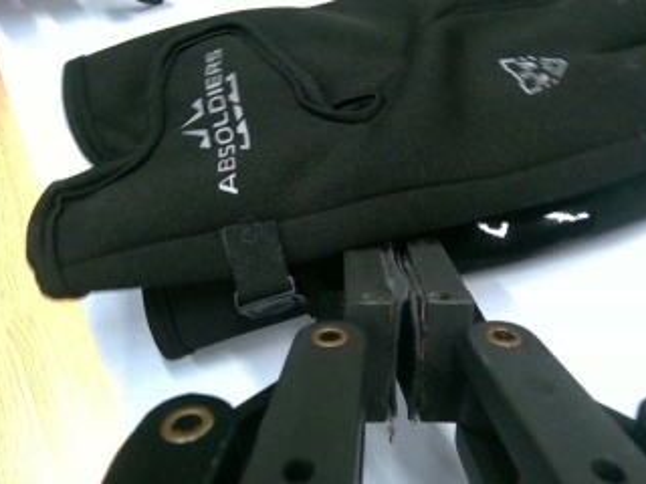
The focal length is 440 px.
The z-distance from the camera to pixel (112,21) is 21 cm.
Going straight from pixel (112,21) to pixel (257,136) covers 16 cm.
The distance from the camera to pixel (21,43) comes out to 21 cm.
